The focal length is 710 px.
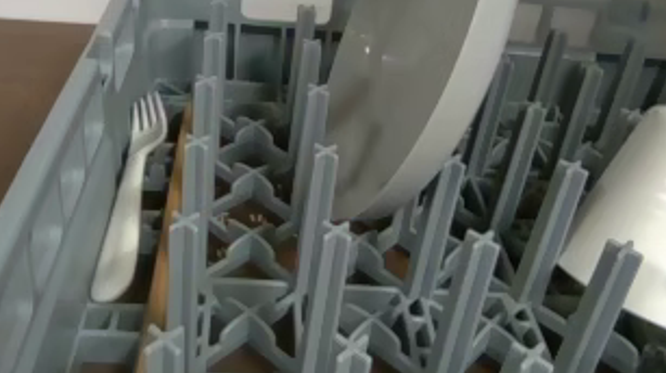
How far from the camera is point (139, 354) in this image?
28.6 cm

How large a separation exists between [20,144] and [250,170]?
0.500ft

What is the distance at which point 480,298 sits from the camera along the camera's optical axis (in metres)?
0.270

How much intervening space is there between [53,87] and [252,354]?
289mm

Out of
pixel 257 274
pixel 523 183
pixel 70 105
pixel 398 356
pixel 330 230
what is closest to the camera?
pixel 330 230

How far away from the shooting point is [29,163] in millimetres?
243

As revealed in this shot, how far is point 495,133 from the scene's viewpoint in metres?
0.505

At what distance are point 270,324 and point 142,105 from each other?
6.88 inches

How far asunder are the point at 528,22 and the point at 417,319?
277 mm

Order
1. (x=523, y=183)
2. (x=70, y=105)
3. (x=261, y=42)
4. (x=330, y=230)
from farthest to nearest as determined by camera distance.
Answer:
(x=261, y=42)
(x=523, y=183)
(x=70, y=105)
(x=330, y=230)

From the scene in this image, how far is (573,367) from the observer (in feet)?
0.961

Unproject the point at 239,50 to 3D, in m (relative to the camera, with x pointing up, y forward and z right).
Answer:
(0.095, 0.482, -0.065)

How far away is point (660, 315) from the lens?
11.82 inches

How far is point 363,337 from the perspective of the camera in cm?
31.4

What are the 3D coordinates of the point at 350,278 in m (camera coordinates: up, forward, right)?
(-0.045, 0.355, 0.008)

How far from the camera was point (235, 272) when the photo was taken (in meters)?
0.344

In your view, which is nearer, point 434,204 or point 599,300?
point 599,300

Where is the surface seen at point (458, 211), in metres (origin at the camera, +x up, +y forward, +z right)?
(-0.014, 0.425, 0.074)

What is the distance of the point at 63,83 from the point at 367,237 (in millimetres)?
268

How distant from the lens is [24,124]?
0.447m

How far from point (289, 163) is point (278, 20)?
0.118m

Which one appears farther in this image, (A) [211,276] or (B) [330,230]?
(A) [211,276]

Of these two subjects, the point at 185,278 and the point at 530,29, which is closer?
the point at 185,278
